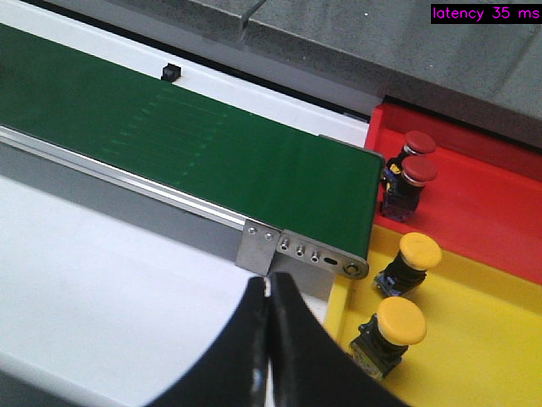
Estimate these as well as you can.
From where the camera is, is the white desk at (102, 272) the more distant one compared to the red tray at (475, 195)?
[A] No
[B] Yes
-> A
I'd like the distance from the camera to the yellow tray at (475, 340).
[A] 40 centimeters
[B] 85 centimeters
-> A
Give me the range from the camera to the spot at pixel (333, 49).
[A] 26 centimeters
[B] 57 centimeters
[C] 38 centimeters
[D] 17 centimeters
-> B
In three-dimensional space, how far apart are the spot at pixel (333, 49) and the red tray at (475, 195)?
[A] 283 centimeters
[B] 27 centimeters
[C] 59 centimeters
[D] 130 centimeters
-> B
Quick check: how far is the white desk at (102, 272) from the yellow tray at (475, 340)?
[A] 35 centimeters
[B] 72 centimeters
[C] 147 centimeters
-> A
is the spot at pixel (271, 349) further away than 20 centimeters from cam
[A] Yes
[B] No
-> B
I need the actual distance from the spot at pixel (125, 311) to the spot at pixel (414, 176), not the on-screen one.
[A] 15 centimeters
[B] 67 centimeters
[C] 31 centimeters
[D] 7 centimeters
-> C
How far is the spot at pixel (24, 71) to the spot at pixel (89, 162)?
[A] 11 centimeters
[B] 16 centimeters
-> B
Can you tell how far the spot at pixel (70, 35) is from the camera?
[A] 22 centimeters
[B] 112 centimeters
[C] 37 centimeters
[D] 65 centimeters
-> D
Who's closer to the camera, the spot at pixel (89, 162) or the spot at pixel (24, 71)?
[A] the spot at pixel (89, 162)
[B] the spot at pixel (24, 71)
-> A
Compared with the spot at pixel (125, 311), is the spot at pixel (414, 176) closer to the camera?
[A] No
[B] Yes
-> A
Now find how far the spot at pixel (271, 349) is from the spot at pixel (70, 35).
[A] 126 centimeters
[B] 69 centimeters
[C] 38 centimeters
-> B
